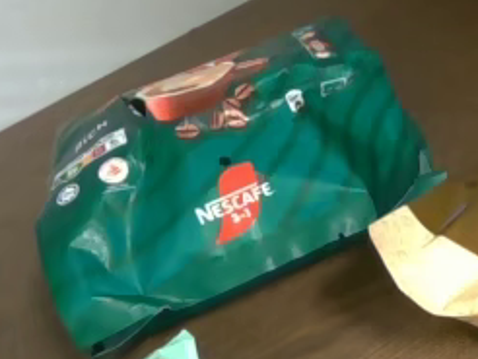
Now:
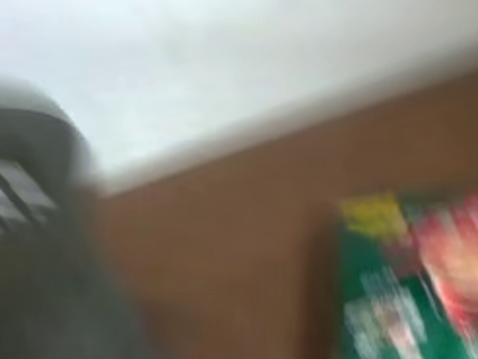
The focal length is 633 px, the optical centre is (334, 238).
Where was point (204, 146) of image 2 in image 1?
out of view
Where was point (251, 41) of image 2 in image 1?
out of view
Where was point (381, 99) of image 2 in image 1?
[138, 60]
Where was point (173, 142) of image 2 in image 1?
out of view
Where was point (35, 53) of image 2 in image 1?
out of view
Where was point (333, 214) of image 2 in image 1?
hidden
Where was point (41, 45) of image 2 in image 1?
out of view
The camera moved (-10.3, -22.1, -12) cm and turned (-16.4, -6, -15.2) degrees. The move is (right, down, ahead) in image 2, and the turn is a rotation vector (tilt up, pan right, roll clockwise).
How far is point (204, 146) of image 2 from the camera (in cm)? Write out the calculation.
Same point in image 1: out of view, so can't triangulate
Estimated depth ≈ 64.0 cm
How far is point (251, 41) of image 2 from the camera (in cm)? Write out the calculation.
Same point in image 1: out of view, so can't triangulate
Estimated depth ≈ 55.5 cm
